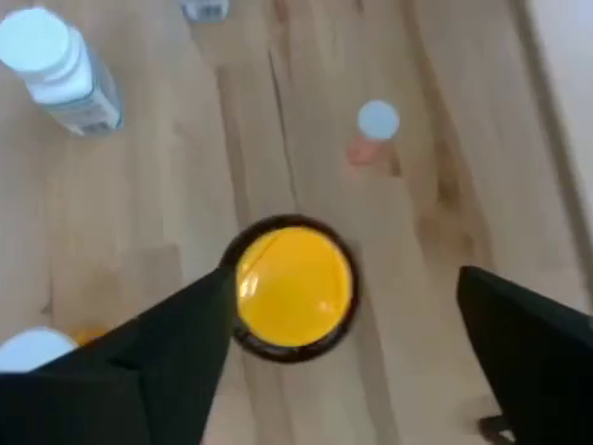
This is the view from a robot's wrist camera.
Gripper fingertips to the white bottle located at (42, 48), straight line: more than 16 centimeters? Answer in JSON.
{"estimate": true}
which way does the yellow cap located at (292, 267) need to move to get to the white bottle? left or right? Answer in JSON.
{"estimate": "left"}
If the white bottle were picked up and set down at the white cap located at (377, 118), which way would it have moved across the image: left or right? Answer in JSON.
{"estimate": "right"}
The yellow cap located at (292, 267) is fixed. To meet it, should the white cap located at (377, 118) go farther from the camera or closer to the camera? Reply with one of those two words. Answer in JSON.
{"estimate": "closer"}
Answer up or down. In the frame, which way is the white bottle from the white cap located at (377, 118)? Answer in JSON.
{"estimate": "up"}
